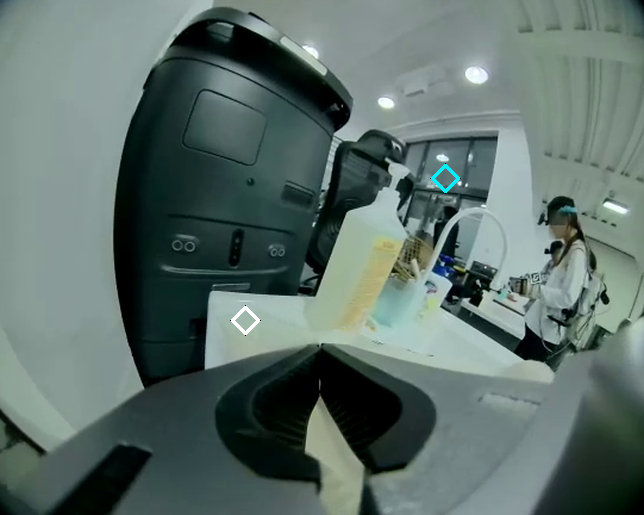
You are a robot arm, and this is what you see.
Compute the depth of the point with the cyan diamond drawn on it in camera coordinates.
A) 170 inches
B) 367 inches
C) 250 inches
A
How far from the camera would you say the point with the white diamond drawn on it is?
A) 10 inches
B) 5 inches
A
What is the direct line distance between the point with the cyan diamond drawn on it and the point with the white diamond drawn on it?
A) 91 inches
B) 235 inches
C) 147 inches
B
